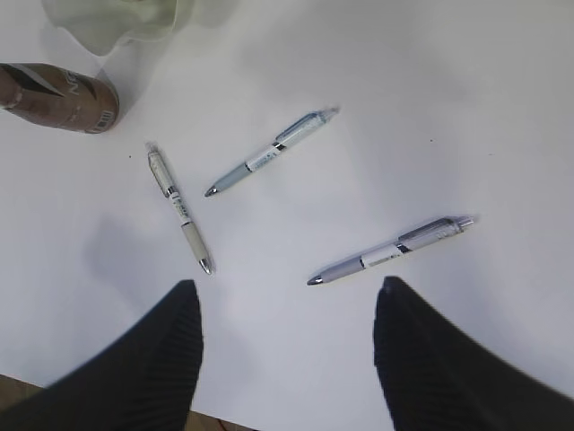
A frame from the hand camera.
From the camera's viewpoint, the closer of the spot at x=38, y=387 and the spot at x=303, y=325 is the spot at x=303, y=325.
The depth of the spot at x=73, y=256 is 508 millimetres.
In camera coordinates, the spot at x=423, y=73 has a depth of 363 millimetres.
Taking depth into account, the spot at x=13, y=373 and the spot at x=73, y=256 are 185 millimetres apart.
The distance between the lens and the spot at x=13, y=373 is 552 millimetres.
The 3D distance between the spot at x=308, y=363 and the spot at x=423, y=73 comes to 273 millimetres.
